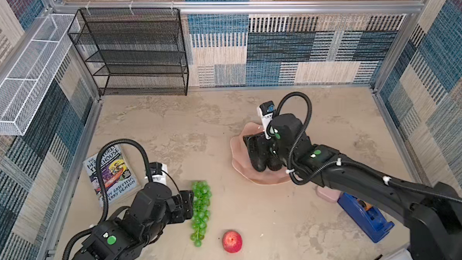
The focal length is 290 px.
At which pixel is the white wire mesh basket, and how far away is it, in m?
(11, 109), 0.718 m
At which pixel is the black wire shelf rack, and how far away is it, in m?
(128, 51), 1.129 m
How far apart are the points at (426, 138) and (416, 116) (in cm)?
8.5
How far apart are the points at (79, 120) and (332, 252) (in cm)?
100.0
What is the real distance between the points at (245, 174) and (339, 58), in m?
0.62
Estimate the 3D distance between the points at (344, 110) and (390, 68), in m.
0.25
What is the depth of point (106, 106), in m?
1.19
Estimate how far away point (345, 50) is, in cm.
114.7
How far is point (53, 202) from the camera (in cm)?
95.7
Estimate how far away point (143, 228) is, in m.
0.55
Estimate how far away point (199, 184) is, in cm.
90.7
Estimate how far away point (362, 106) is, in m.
1.17
